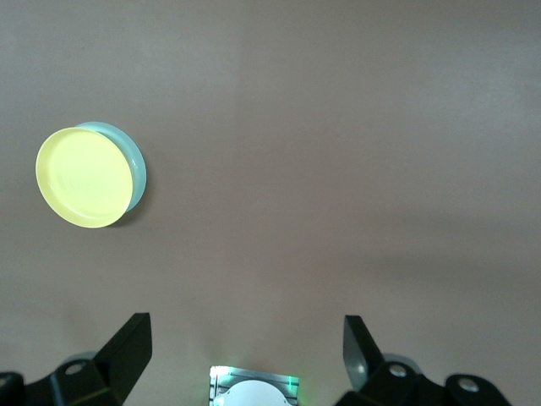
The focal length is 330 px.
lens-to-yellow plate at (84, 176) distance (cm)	60.8
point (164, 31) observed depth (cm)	55.3
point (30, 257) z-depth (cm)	67.8
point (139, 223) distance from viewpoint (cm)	64.1
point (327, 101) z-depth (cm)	55.5
